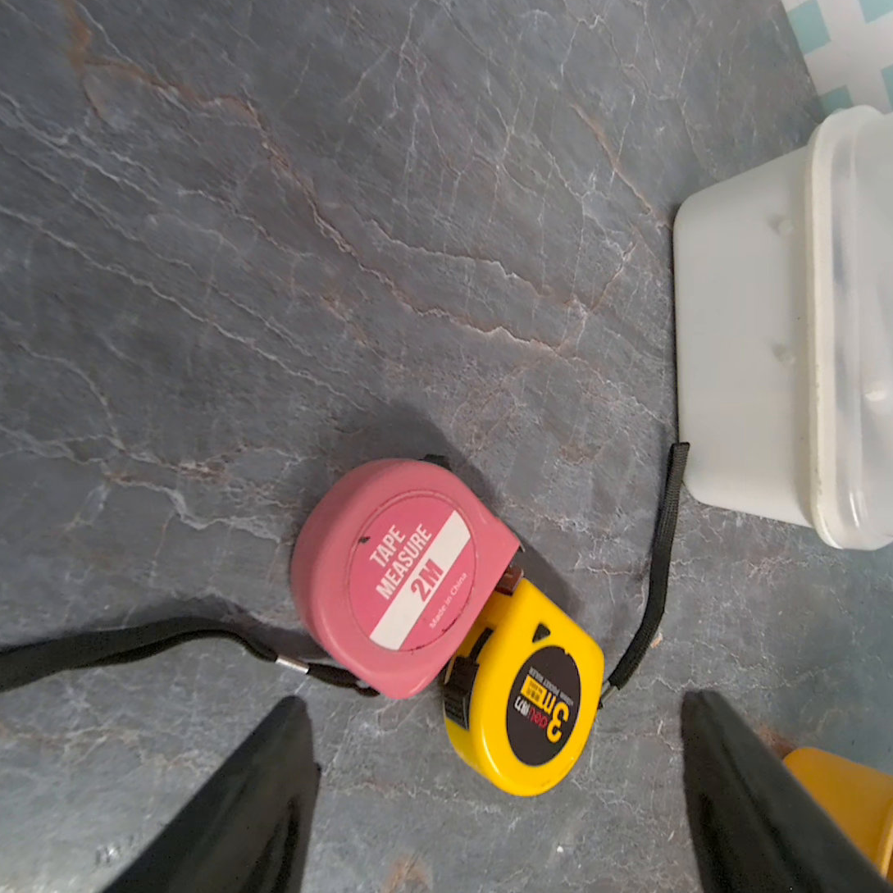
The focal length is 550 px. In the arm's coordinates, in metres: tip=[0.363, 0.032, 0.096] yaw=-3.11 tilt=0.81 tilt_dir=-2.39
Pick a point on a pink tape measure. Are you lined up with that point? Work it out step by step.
Pink tape measure: at (401, 578)
Going straight down, the gripper lands at: (343, 630)
Offset right in the image ≈ 0.017 m
Offset up in the image ≈ 0.010 m
Image right, in the arm's axes = (cos(yaw), sin(yaw)) = (cos(-3.11), sin(-3.11)) = (-1.000, -0.032)
Image up, in the arm's axes = (-sin(yaw), cos(yaw)) = (0.032, -1.000)
Move = offset right × image right + offset up × image up = 0.017 × (-1.000, -0.032) + 0.010 × (0.032, -1.000) = (-0.017, -0.011) m
Target = tip + move = (0.363, 0.032) + (-0.017, -0.011) = (0.346, 0.021) m
Distance to move = √((-0.017)² + (-0.011)²) = 0.02025 m
Lined up (within 0.02 m)? 0.02025 ≥ 0.02, so no
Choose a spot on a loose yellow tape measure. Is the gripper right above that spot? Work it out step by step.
Loose yellow tape measure: at (526, 699)
Going straight down, the gripper lands at: (343, 630)
Offset right in the image ≈ 0.059 m
Offset up in the image ≈ -0.031 m
Image right, in the arm's axes = (cos(yaw), sin(yaw)) = (cos(-3.11), sin(-3.11)) = (-1.000, -0.032)
Image up, in the arm's axes = (-sin(yaw), cos(yaw)) = (0.032, -1.000)
Move = offset right × image right + offset up × image up = 0.059 × (-1.000, -0.032) + (-0.031) × (0.032, -1.000) = (-0.060, 0.029) m
Target = tip + move = (0.363, 0.032) + (-0.060, 0.029) = (0.303, 0.061) m
Distance to move = √((-0.060)² + 0.029²) = 0.067 m
Lined up (within 0.02 m)? 0.067 ≥ 0.02, so no
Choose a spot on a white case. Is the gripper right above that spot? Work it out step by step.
White case: at (891, 309)
Going straight down, the gripper lands at: (343, 630)
Offset right in the image ≈ 0.166 m
Offset up in the image ≈ 0.088 m
Image right, in the arm's axes = (cos(yaw), sin(yaw)) = (cos(-3.11), sin(-3.11)) = (-1.000, -0.032)
Image up, in the arm's axes = (-sin(yaw), cos(yaw)) = (0.032, -1.000)
Move = offset right × image right + offset up × image up = 0.166 × (-1.000, -0.032) + 0.088 × (0.032, -1.000) = (-0.163, -0.093) m
Target = tip + move = (0.363, 0.032) + (-0.163, -0.093) = (0.200, -0.061) m
Distance to move = √((-0.163)² + (-0.093)²) = 0.188 m
Lined up (within 0.02 m)? 0.188 ≥ 0.02, so no
